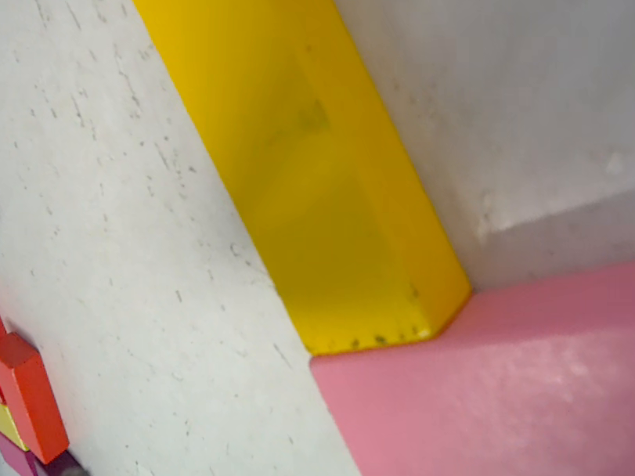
What's the depth to pixel (x=84, y=139)? [m] Answer: Pixel (x=84, y=139) sits about 0.151 m away.
What's the camera depth reading for the flat light pink rectangular block at (x=554, y=395)? [m] Answer: The flat light pink rectangular block at (x=554, y=395) sits about 0.071 m away.
Let me know the depth of pixel (x=157, y=274). [m] Answer: Approximately 0.155 m.
Which is nearer to us in this shot, pixel (x=171, y=297) or pixel (x=508, y=135)? Answer: Pixel (x=508, y=135) is closer to the camera.
How far is pixel (x=286, y=466) from where the picture was taken? [m] Answer: Around 0.152 m.
